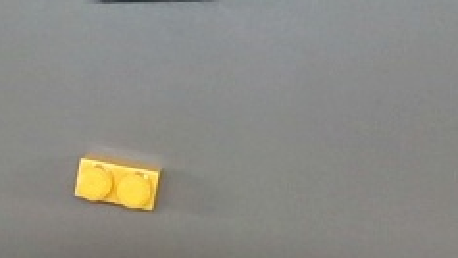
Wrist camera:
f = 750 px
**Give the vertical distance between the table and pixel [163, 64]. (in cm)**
0.0 centimetres

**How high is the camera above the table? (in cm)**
61.3 centimetres

